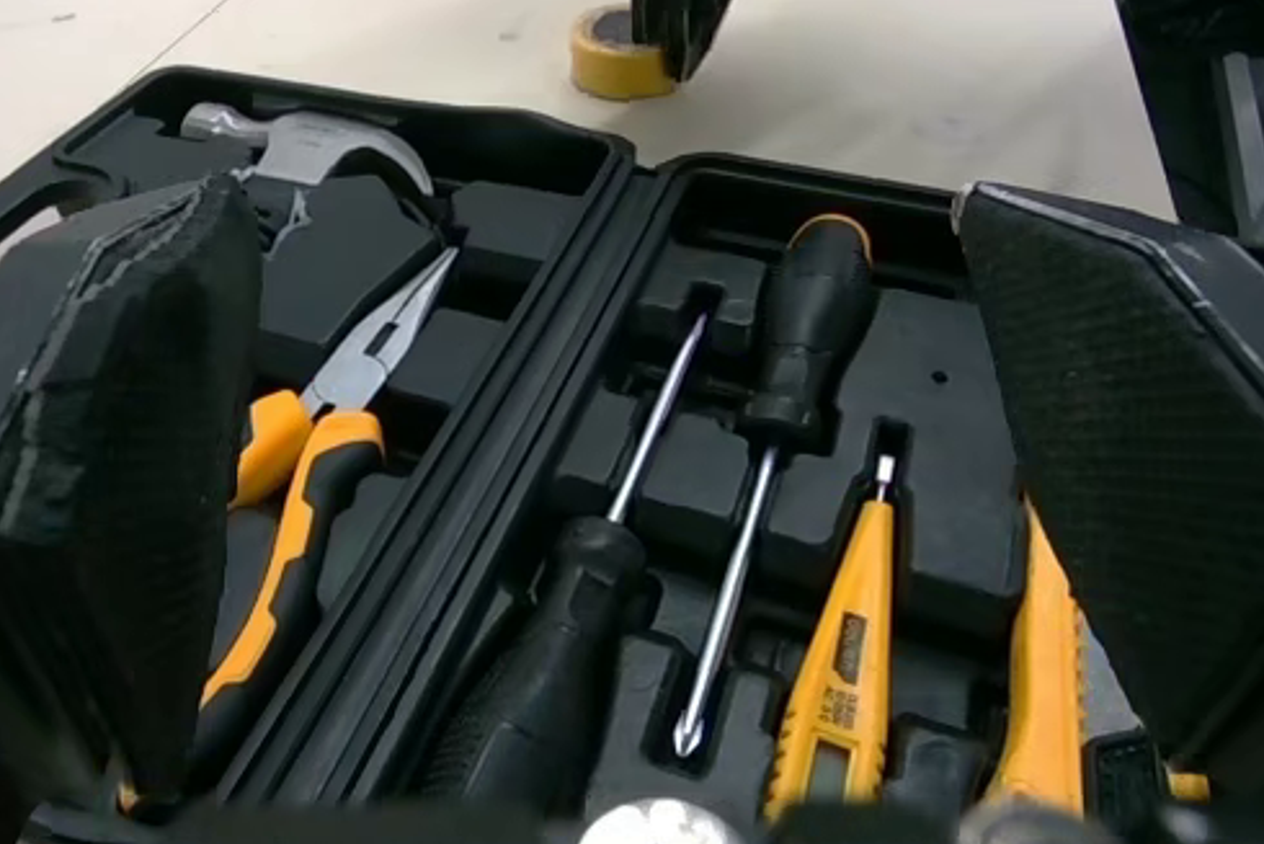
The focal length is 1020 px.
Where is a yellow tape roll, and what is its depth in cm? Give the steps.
Position in the image: (612, 68)
Edges: (571, 54), (659, 54)
Size in pixels = 659 - 571 = 88 px
Actual size: about 3.5 cm
Distance from the camera = focal length * actual size / size in pixels = 1020 * 3.5 / 88 = 40.6 cm
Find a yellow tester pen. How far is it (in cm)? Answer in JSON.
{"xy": [837, 723], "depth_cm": 18.8}
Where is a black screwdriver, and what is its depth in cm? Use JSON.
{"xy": [522, 739], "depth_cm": 18.0}
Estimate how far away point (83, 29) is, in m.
0.481
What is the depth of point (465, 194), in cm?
31.0
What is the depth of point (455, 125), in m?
0.332
